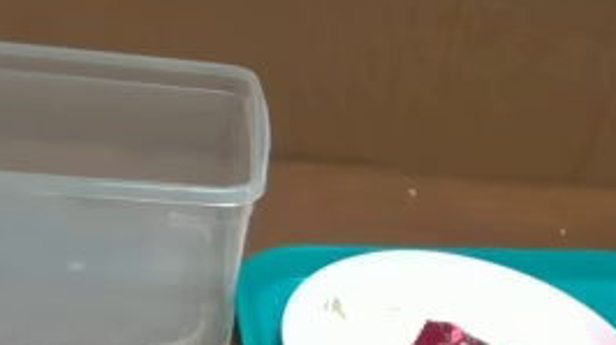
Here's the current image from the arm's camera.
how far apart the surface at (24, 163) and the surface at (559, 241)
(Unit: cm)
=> 37.5
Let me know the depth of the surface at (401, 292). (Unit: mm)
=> 431
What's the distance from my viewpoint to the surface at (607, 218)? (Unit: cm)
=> 59.4
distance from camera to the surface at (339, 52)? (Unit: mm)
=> 591
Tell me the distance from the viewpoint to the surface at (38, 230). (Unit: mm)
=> 311
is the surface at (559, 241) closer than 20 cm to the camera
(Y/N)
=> N.
